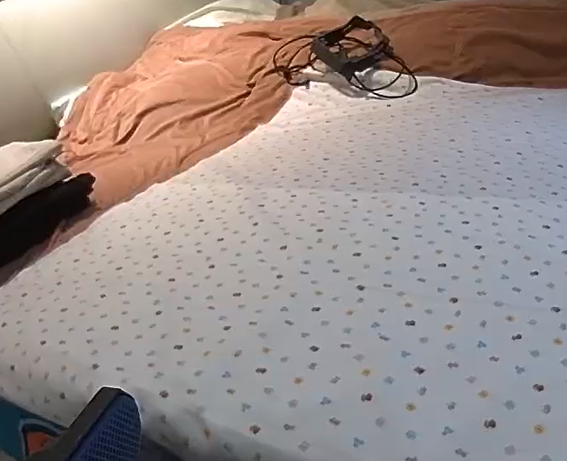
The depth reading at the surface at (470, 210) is 20.1 inches.
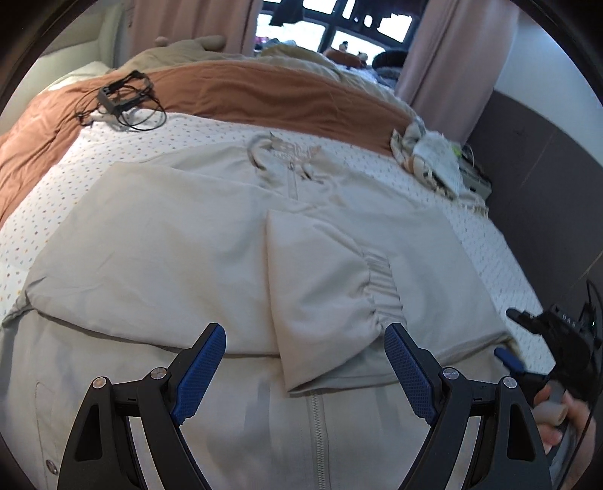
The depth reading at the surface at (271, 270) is 8.2 inches.
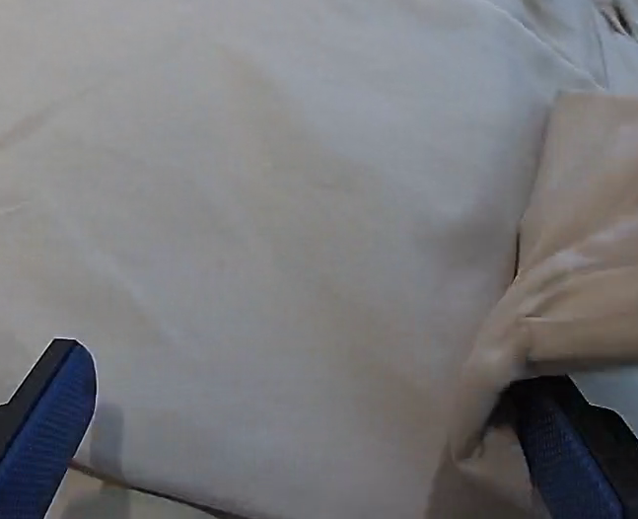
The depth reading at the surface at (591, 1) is 12.2 inches.
